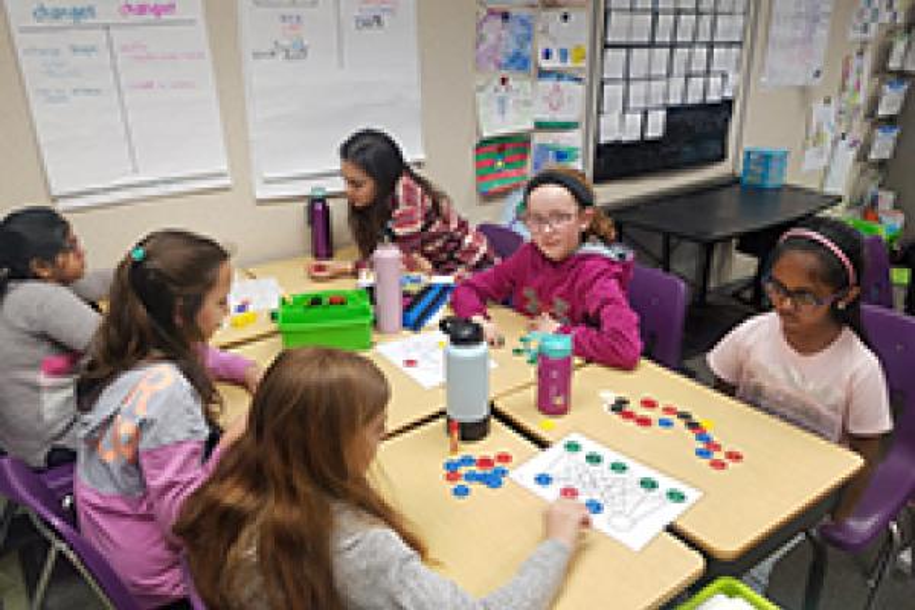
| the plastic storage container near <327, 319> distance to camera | 2.02 meters |
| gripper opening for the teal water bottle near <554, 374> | 0.07 meters |
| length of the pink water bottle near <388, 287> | 0.22 meters |
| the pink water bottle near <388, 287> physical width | 0.06 meters |
